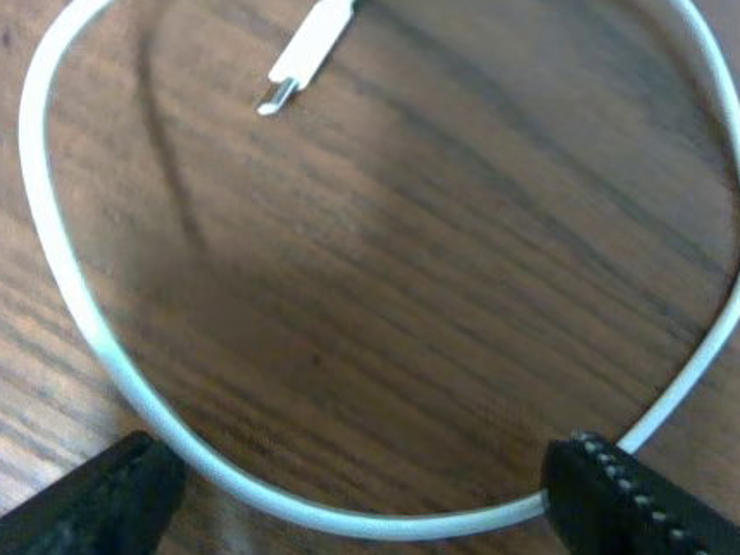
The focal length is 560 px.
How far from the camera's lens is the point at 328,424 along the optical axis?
105 millimetres

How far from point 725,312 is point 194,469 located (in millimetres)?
109

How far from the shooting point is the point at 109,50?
0.353 feet

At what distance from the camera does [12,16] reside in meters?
0.107

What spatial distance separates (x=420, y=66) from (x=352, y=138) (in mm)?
21

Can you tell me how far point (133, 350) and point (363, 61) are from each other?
7.2 cm

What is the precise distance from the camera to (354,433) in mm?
106

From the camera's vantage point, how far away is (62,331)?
10.3 cm

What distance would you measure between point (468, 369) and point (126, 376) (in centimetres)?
6.4

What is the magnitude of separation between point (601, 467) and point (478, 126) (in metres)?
0.067

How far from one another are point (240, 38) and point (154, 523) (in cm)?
9.2

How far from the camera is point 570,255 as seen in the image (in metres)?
0.113

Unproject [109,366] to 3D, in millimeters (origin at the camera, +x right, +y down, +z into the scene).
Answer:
(-48, 16, 103)

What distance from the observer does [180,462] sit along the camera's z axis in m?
0.102

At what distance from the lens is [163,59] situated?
0.356 feet

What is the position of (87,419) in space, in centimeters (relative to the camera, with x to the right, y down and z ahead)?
(-5.2, 2.6, 10.2)

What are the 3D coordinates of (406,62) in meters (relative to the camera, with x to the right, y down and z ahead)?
(0.007, -0.044, 0.113)

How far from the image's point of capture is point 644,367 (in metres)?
0.112
